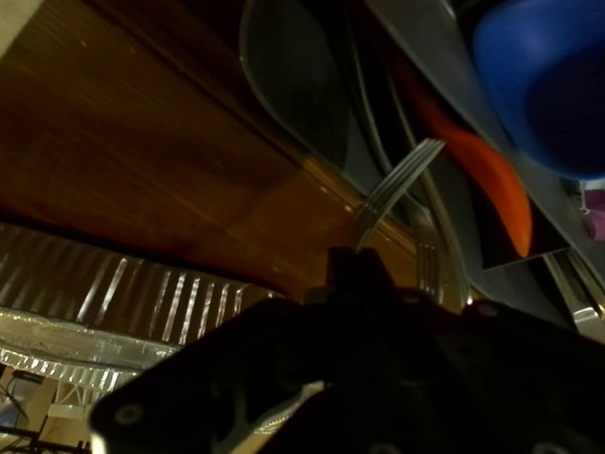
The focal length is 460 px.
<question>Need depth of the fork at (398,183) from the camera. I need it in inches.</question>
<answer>6.9 inches</answer>
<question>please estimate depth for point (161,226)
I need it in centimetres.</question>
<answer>27.6 centimetres</answer>
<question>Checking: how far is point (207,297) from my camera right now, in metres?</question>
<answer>0.287 metres</answer>
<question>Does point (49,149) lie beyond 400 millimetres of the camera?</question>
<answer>nope</answer>
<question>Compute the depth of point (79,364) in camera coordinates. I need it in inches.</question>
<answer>10.5 inches</answer>
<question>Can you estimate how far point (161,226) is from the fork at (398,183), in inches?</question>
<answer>6.2 inches</answer>
